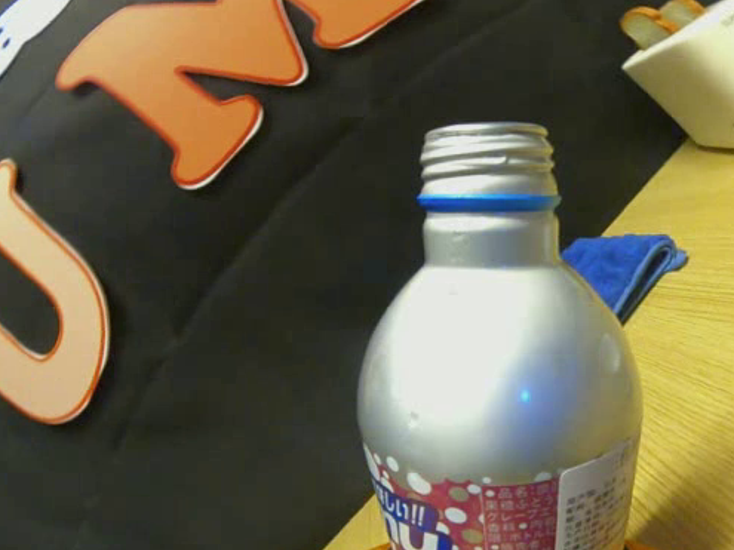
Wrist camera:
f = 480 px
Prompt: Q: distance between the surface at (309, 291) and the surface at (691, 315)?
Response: Around 41.9 cm.

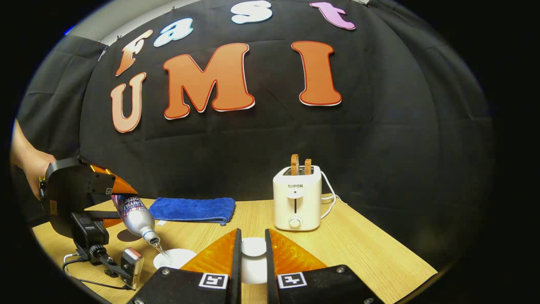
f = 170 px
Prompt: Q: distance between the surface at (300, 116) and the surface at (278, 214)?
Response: Around 36.7 cm.

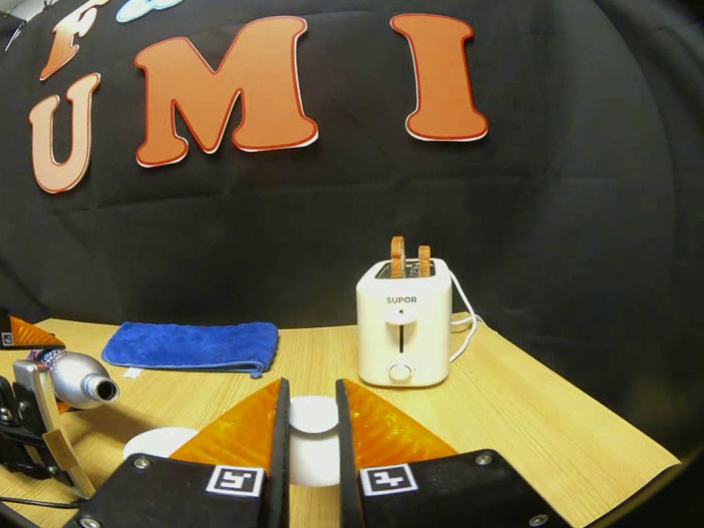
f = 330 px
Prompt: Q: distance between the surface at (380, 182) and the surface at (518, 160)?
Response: Around 27.7 cm.

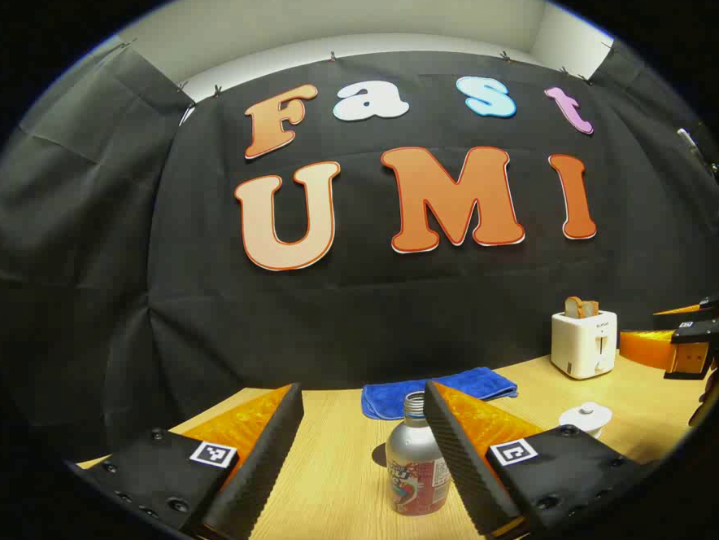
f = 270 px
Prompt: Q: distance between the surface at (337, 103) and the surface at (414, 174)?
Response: Around 45.0 cm.

